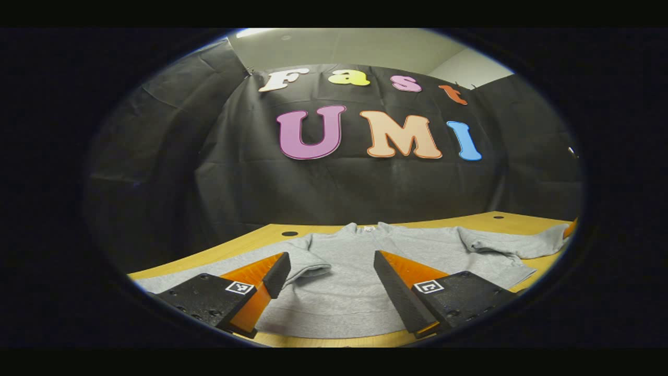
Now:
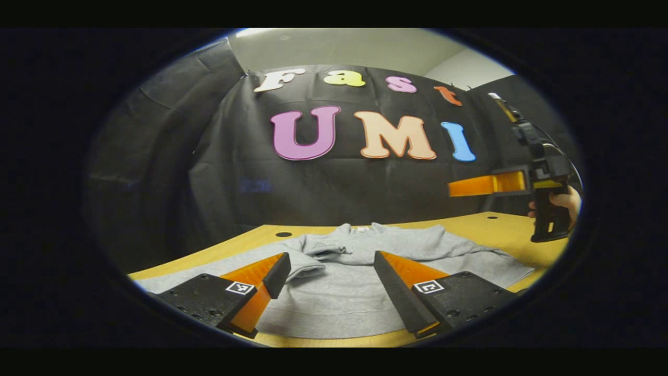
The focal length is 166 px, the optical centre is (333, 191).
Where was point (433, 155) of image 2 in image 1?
[439, 155]
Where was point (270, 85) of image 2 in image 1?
[275, 85]
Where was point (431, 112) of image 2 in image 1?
[436, 111]
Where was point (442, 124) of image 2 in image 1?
[448, 123]
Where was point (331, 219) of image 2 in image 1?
[338, 218]
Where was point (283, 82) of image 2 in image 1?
[288, 81]
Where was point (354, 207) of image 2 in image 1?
[361, 207]
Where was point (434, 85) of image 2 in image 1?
[438, 84]
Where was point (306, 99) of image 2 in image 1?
[311, 98]
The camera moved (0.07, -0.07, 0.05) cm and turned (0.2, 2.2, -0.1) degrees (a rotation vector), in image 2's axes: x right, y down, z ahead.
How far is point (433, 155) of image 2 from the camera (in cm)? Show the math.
Same point in image 1: (439, 155)
Lens distortion: too large to triangulate
Depth by eye: about 64.6 cm
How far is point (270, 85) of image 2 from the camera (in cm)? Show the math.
Same point in image 1: (275, 85)
Lens distortion: too large to triangulate
Depth by eye: about 68.3 cm
